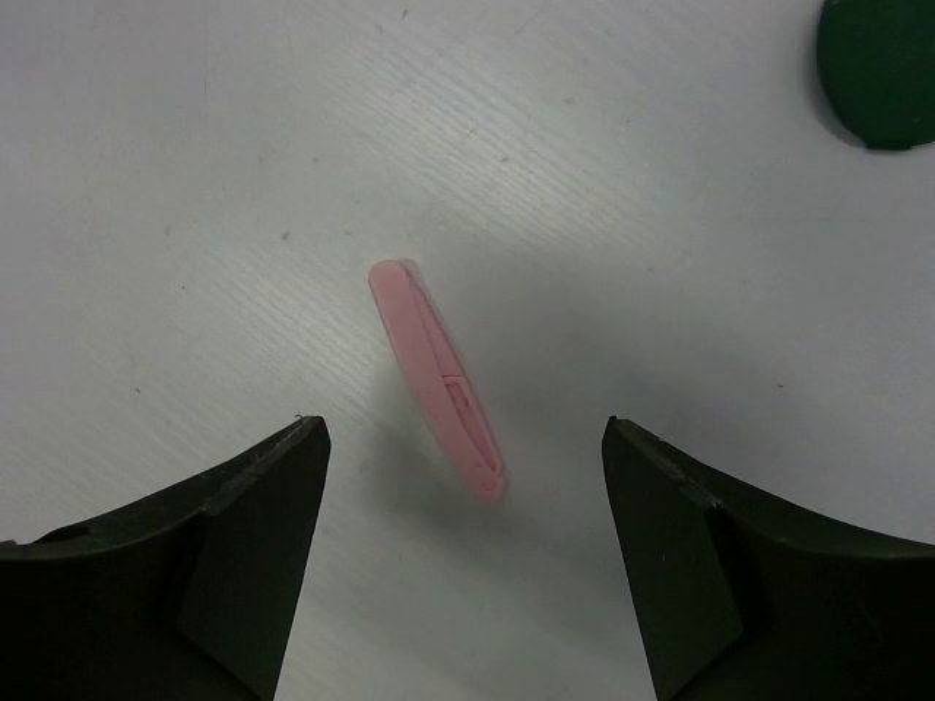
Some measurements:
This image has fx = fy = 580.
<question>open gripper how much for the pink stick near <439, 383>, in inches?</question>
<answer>0.7in</answer>
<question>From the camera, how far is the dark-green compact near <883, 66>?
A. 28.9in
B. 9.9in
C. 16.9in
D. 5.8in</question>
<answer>D. 5.8in</answer>
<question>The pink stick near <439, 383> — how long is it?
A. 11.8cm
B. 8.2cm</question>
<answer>B. 8.2cm</answer>
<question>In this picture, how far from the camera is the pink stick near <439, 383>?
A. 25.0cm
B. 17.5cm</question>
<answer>B. 17.5cm</answer>
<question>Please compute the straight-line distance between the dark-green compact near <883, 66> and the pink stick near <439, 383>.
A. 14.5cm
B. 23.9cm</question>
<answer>A. 14.5cm</answer>
